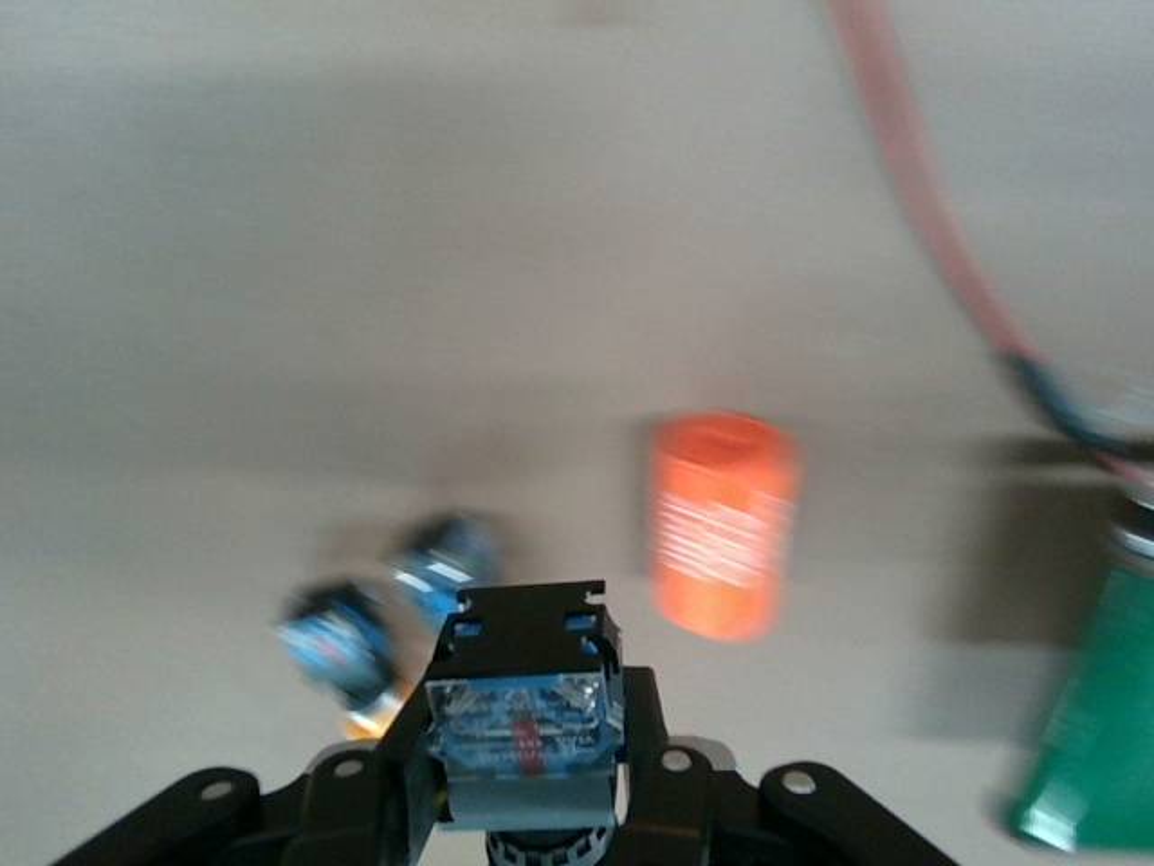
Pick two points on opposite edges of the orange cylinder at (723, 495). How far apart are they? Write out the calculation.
Physical size ~ 9.2 cm
Edge pixels: (715, 637), (729, 413)
Size in the image = sqrt((729 - 715)**2 + (637 - 413)**2) = 224 px
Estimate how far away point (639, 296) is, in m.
0.25
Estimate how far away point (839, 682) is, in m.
0.34
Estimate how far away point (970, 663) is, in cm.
33.1
